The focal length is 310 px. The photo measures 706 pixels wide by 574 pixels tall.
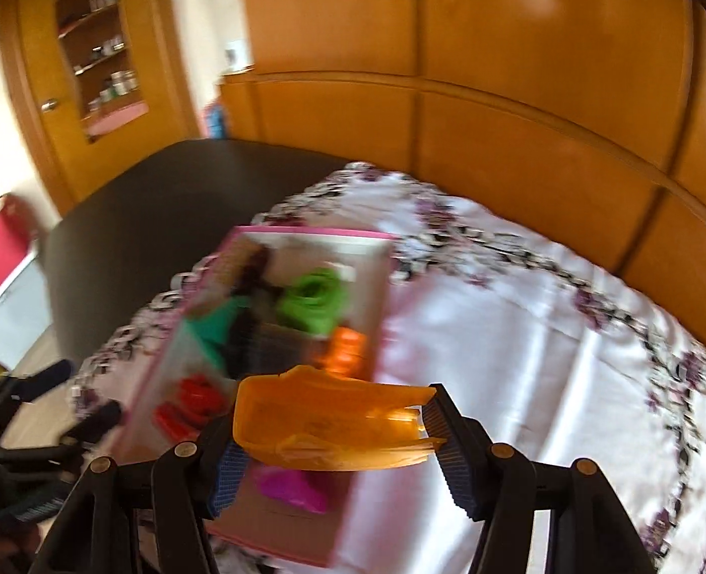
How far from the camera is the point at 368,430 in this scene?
0.296 feet

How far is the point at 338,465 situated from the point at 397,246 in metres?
0.29

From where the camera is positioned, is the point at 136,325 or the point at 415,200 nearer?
the point at 136,325

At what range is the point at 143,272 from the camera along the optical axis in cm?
36.3

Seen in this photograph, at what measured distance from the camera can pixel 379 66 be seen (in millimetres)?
403

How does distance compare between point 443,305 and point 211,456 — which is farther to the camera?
point 443,305

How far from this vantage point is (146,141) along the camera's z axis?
1435 mm

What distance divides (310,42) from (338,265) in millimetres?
443

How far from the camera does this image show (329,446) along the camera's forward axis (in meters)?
0.08

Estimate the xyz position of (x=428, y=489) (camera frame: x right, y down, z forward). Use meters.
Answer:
(0.055, 0.143, 0.182)

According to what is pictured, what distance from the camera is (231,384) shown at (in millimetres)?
243

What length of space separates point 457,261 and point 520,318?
0.314ft

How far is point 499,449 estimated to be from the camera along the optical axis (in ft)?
0.24

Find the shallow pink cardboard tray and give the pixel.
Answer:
[380,302]

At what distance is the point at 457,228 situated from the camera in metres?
0.38

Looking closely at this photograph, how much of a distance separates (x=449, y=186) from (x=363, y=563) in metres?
0.51

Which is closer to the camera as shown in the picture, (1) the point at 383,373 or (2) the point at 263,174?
(1) the point at 383,373

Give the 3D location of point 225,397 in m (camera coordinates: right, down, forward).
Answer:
(-0.106, 0.091, 0.230)
